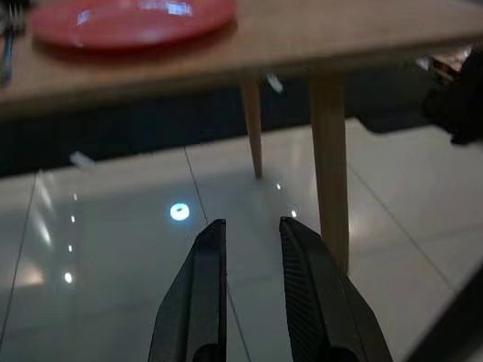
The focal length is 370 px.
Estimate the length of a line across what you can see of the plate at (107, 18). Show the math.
Real size: about 20.8 cm
Edges: (31, 26), (236, 6)
Size in the image = sqrt((236 - 31)^2 + (26 - 6)^2) = 206 px
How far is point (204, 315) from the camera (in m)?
0.072
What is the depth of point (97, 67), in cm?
31.7
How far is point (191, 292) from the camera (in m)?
0.076
